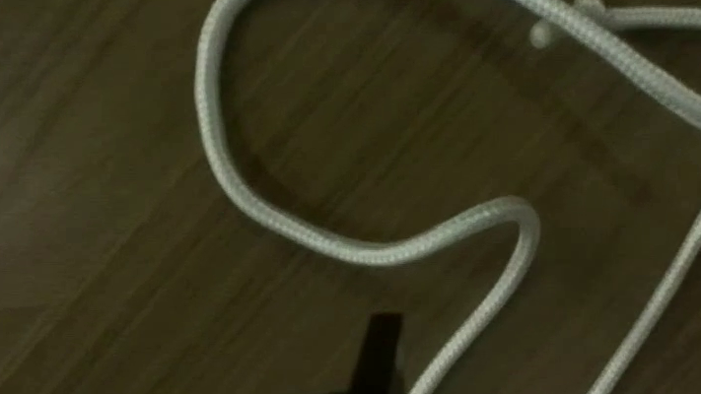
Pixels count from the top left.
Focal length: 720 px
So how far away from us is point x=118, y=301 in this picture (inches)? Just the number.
9.0

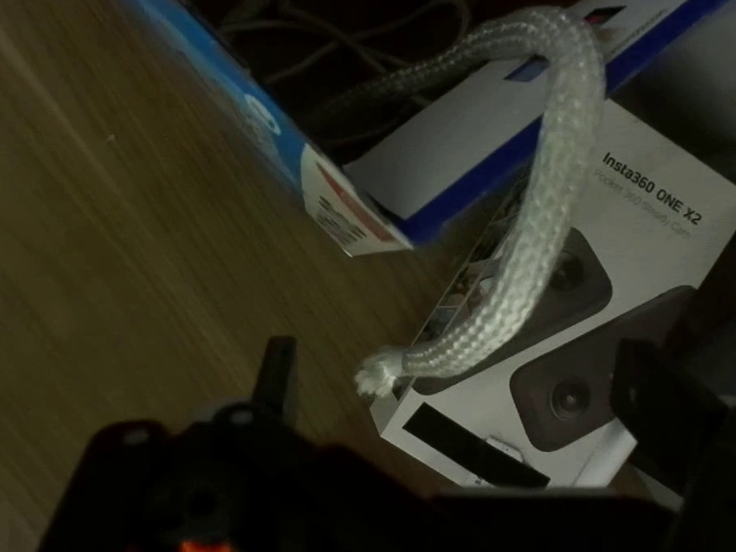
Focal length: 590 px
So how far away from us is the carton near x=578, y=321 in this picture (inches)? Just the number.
13.0

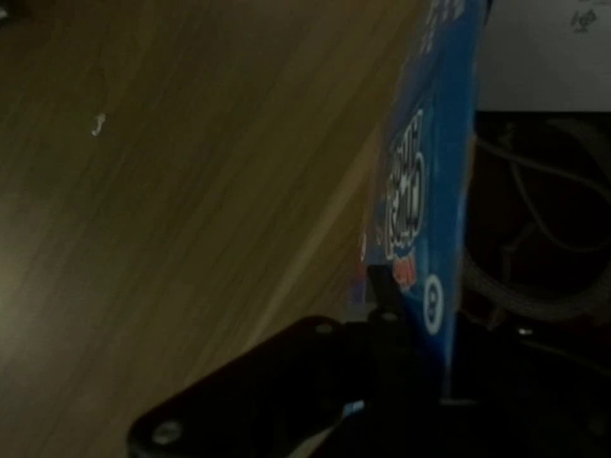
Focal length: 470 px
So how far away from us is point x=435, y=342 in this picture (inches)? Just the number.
4.5

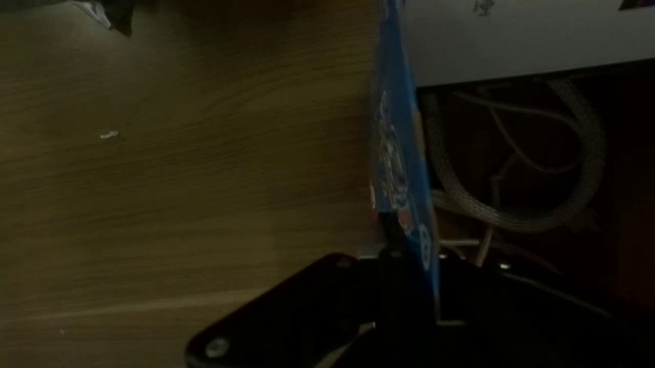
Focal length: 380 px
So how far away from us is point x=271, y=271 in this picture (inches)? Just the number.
14.1

